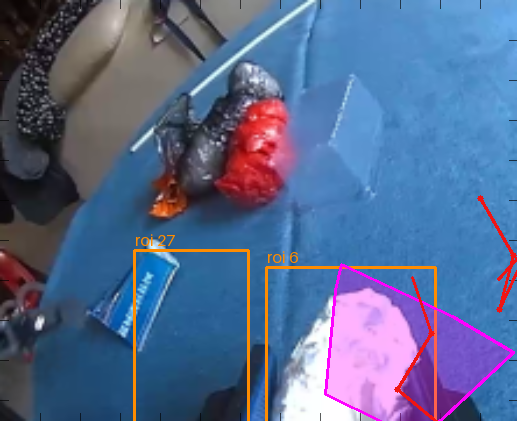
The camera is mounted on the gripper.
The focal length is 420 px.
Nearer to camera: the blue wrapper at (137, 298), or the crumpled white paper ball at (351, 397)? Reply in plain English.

Closer: the crumpled white paper ball

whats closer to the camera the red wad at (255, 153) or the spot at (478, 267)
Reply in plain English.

The spot at (478, 267) is closer to the camera.

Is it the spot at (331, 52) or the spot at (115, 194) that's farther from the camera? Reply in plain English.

It would be the spot at (115, 194).

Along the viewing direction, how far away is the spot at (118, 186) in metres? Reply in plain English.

Its depth is about 0.604 m.

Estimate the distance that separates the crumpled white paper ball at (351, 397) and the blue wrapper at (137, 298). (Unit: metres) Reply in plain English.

0.255 m

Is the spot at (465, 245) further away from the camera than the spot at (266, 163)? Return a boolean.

false

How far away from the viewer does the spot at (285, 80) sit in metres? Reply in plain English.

0.440 m, roughly.

